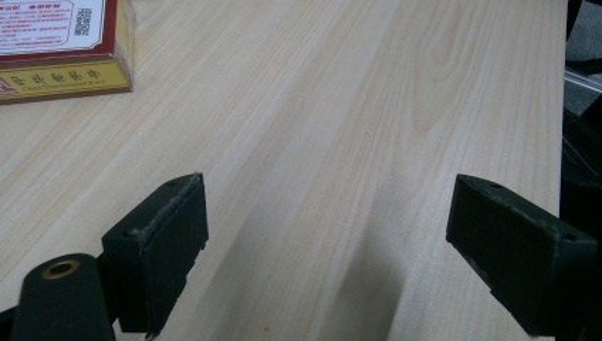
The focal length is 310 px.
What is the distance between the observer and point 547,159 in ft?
0.490

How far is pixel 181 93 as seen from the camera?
15.0 centimetres

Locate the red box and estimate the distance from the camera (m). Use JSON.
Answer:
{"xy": [63, 47], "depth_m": 0.127}

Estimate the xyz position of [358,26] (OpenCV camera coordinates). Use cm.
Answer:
(3.4, -8.5, 18.1)

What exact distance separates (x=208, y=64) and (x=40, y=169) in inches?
3.43

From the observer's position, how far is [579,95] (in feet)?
3.314

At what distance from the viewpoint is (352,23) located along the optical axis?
7.16 inches

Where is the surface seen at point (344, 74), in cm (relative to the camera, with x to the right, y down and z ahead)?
(2.3, -5.1, 16.3)

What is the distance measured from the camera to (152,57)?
15.8 cm

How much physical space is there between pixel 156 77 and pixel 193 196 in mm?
98

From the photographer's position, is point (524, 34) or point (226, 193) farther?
point (524, 34)

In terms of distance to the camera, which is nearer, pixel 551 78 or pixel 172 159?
pixel 172 159

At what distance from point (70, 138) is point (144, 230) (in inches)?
4.09

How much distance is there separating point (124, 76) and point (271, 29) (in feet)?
0.268

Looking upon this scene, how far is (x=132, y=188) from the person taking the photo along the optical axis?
0.414 feet

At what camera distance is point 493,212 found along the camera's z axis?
76 millimetres

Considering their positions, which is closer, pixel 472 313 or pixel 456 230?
pixel 456 230

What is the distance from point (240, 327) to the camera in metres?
0.107
